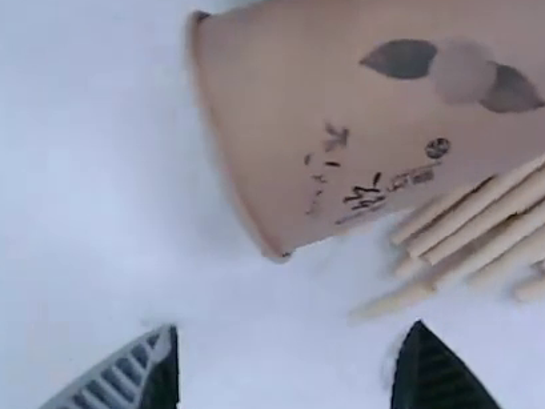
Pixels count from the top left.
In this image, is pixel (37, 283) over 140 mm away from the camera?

Yes

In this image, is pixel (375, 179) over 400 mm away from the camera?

No

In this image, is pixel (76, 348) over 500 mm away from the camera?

No

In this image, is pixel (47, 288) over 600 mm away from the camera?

No

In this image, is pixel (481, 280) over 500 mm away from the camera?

No

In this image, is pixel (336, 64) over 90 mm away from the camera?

Yes

